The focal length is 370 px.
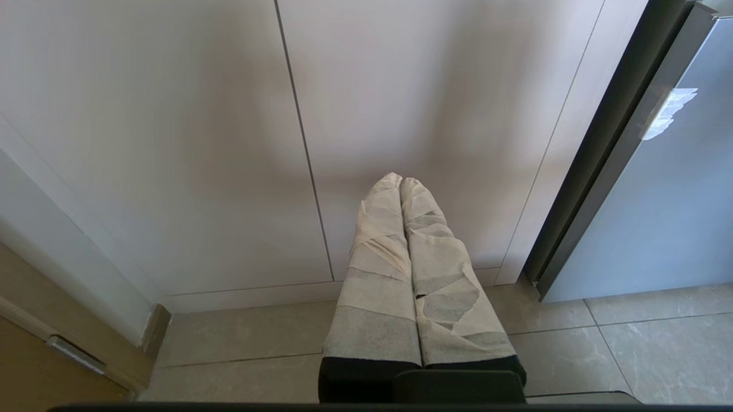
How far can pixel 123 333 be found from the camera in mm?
829

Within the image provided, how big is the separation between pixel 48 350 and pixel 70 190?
278 millimetres

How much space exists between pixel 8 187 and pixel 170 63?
13.45 inches

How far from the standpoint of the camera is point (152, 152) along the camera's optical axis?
62.2 centimetres

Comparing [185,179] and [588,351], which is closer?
[185,179]

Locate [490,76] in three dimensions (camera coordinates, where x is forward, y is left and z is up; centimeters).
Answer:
(58.2, -19.2, 21.4)

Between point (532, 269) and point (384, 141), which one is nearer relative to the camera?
point (384, 141)

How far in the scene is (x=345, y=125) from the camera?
628 mm

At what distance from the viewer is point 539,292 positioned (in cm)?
106.1

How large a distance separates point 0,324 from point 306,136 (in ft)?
1.792

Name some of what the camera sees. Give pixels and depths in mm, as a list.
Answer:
- grey tiled floor (630,343): 964 mm

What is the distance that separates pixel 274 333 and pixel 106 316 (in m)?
0.388

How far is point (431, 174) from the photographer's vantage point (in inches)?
28.80

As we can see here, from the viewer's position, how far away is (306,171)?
69.4 cm

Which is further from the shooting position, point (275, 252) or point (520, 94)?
point (275, 252)

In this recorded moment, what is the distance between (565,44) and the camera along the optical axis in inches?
22.04

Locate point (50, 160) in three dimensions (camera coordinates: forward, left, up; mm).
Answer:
(605, 521, 86)

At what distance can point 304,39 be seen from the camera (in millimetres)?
514
